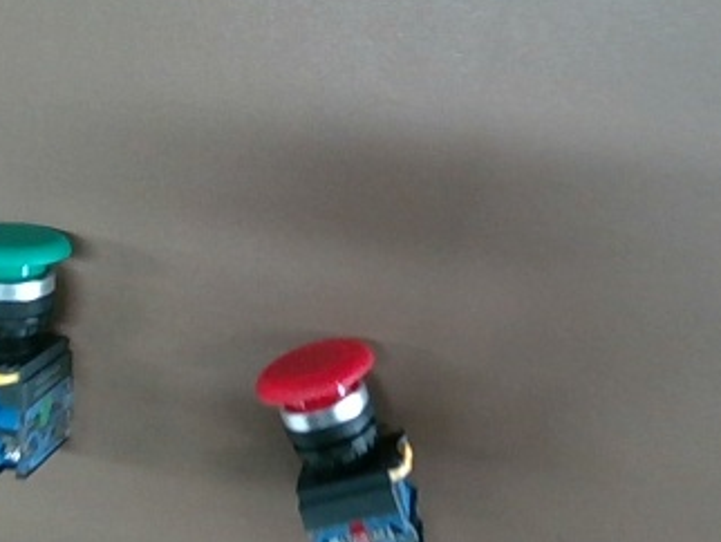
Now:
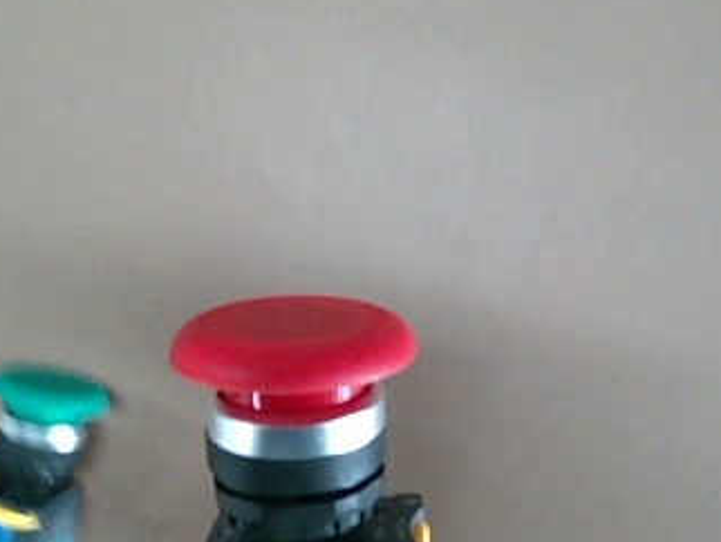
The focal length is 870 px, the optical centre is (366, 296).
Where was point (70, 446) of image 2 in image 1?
[35, 298]
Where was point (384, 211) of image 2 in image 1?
[329, 1]
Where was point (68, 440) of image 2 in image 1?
[33, 292]
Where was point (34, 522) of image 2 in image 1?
[18, 381]
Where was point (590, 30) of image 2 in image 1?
out of view
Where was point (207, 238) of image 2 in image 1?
[144, 61]
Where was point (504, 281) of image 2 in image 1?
[473, 60]
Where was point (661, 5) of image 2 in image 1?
out of view
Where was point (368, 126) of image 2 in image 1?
out of view
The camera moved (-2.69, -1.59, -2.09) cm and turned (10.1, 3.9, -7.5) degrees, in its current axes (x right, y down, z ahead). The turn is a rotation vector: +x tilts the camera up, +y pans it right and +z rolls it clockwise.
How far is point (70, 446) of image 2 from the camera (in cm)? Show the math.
In image 1: (35, 298)
Lens distortion: small
With the camera's turn undone = (35, 298) rotated by (-10.1, -3.9, 7.5) degrees = (-47, 406)
Disparity in x = -47 − 70 = -117 px
Pixels from centre = -47 − 366 = -413 px
Depth = (focal length × move right − pixels from centre × move ahead) ÷ disparity = (870 × (-2.69) − (-413) × (-2.09)) ÷ (-117) = (-2340.3 − 863.17) ÷ (-117) = -3203.47 ÷ (-117) = 27.4 cm
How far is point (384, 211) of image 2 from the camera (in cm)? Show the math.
In image 1: (329, 1)
Lens distortion: small
With the camera's turn undone = (329, 1) rotated by (-10.1, -3.9, 7.5) degrees = (300, 157)
Disparity in x = 300 − 384 = -84 px
Pixels from centre = 300 − 366 = -66 px
Depth = (focal length × move right − pixels from centre × move ahead) ÷ disparity = (870 × (-2.69) − (-66) × (-2.09)) ÷ (-84) = (-2340.3 − 137.94) ÷ (-84) = -2478.24 ÷ (-84) = 29.5 cm
